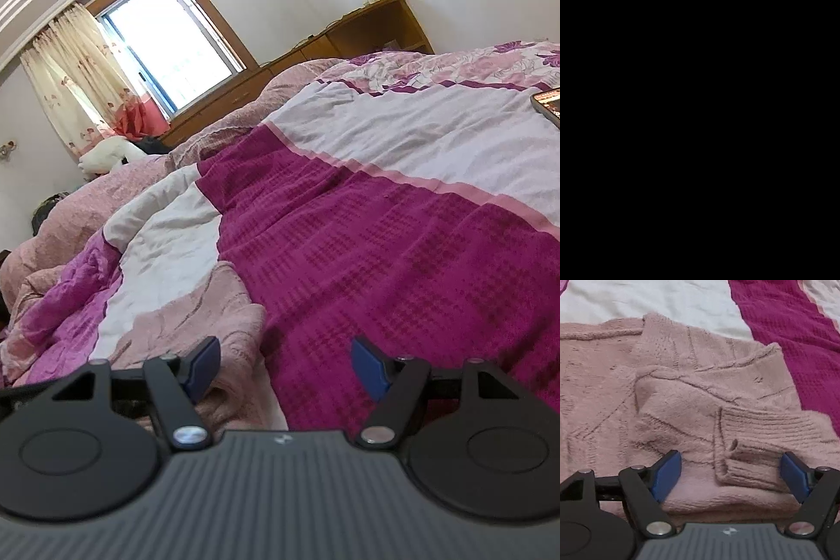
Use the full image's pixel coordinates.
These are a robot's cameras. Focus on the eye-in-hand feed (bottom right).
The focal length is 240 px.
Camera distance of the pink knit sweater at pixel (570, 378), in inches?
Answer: 8.0 inches
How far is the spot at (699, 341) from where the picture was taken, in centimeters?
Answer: 25.7 centimeters
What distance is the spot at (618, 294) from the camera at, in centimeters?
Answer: 30.0 centimeters
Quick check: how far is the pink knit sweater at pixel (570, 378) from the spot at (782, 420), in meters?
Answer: 0.194 meters
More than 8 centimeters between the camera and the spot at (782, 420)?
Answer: yes
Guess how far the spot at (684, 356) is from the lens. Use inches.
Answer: 9.4 inches
